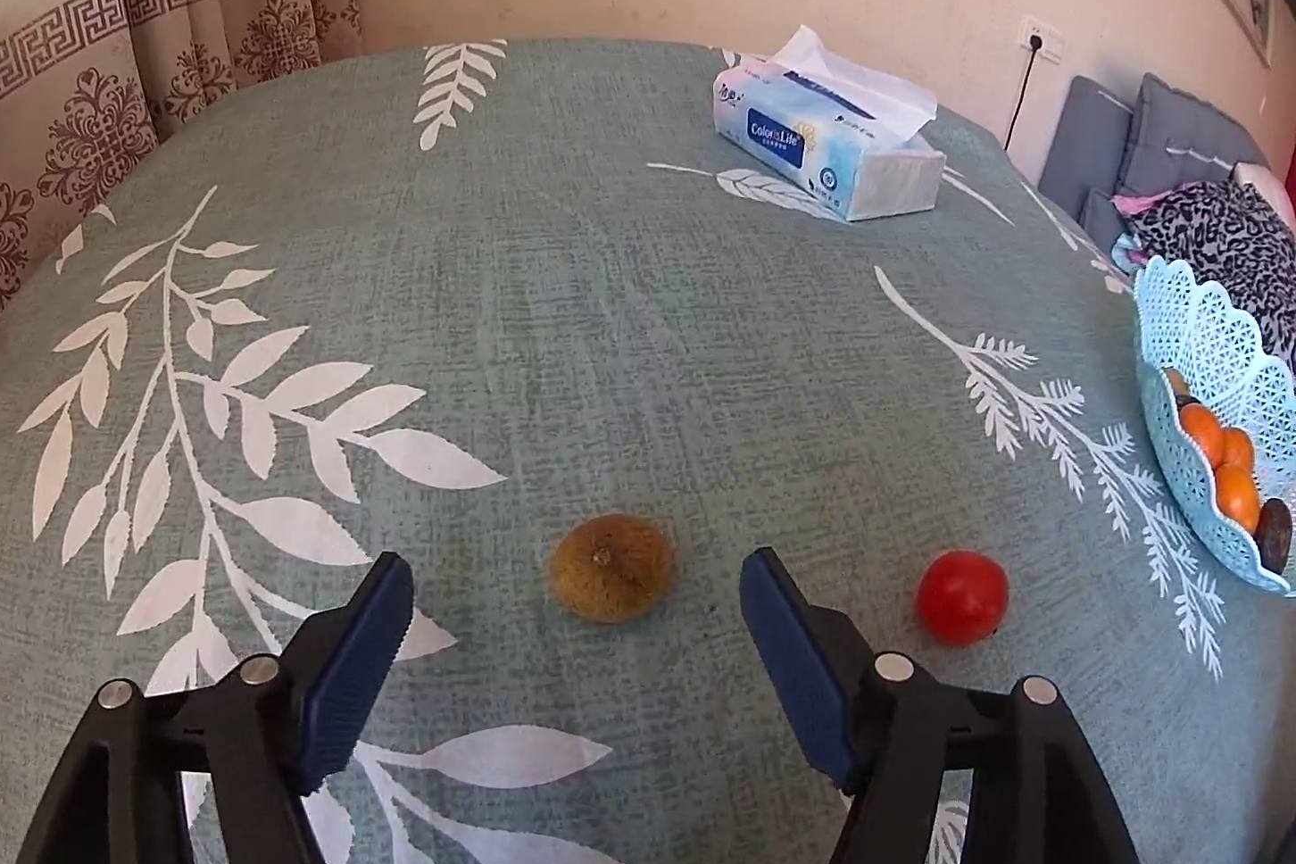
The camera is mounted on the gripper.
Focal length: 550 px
If you subtract the horizontal image position of the small red tomato at (962, 597) from that of the round brownish-green fruit at (611, 568), measured from the left edge, is the result positive? no
The arm sets a ruler down so it separates the round brownish-green fruit at (611, 568) from the small red tomato at (962, 597). Which side of the ruler is the round brownish-green fruit at (611, 568) on in the image, right or left? left
